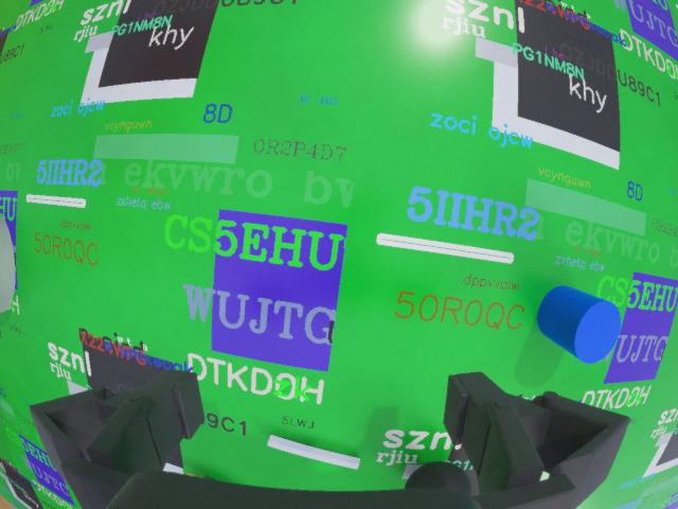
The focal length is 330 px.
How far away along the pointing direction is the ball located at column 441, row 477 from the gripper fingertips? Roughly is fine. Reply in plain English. Only counting the approach direction, the ball located at column 441, row 477 is forward of the fingertip plane by 4 centimetres.
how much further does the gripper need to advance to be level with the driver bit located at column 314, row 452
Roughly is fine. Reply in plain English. To be level with the driver bit located at column 314, row 452, the gripper must still advance 6 centimetres.
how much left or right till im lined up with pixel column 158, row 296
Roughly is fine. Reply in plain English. The TCP must translate sideways to align with pixel column 158, row 296, by 9 centimetres left.
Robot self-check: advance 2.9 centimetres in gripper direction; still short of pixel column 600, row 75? Yes.
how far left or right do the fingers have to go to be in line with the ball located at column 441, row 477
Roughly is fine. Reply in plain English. Seen from the wrist camera, the ball located at column 441, row 477 is offset from the fingertips by 6 centimetres right.
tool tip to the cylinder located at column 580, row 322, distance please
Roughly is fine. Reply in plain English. The distance separating the cylinder located at column 580, row 322 from the fingertips is 12 centimetres.
